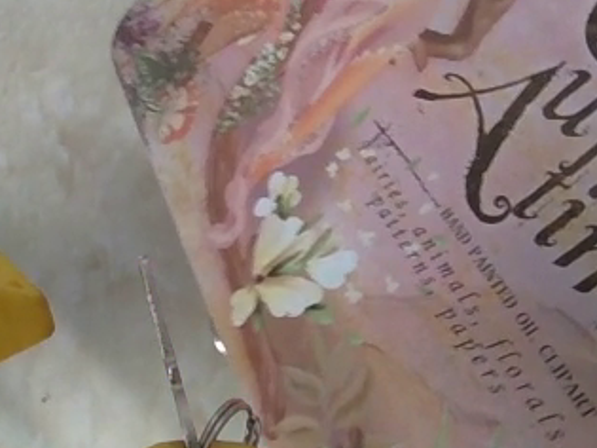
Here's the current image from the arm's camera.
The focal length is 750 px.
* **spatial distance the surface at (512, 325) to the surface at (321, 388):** 1.6 inches
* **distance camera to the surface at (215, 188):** 7.5 inches
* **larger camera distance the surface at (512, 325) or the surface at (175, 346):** the surface at (175, 346)
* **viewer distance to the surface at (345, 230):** 6.4 inches
